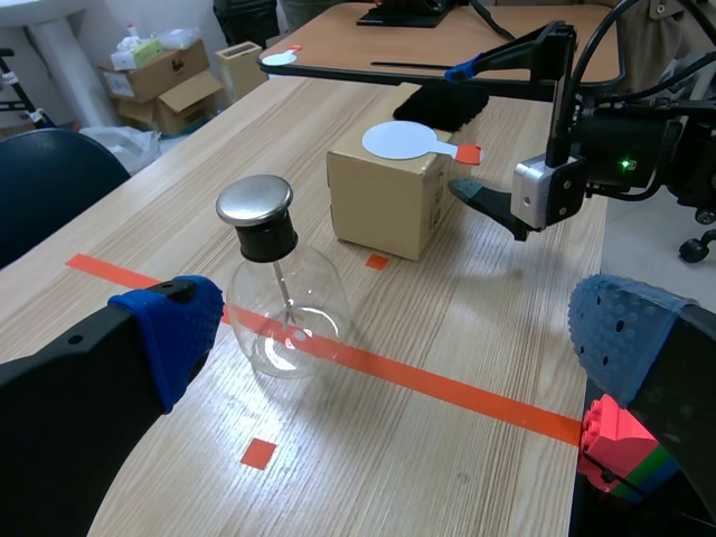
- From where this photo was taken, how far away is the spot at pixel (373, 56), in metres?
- Around 0.868 metres.
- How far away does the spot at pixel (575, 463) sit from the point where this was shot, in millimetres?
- 300 millimetres or so.
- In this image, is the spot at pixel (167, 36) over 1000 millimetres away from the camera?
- Yep.
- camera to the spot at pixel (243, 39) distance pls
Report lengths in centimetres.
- Maybe 233.6 centimetres.
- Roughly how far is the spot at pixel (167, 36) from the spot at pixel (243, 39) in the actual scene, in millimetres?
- I'd say 400 millimetres.
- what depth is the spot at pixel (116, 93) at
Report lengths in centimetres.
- It's roughly 205.7 centimetres from the lens.
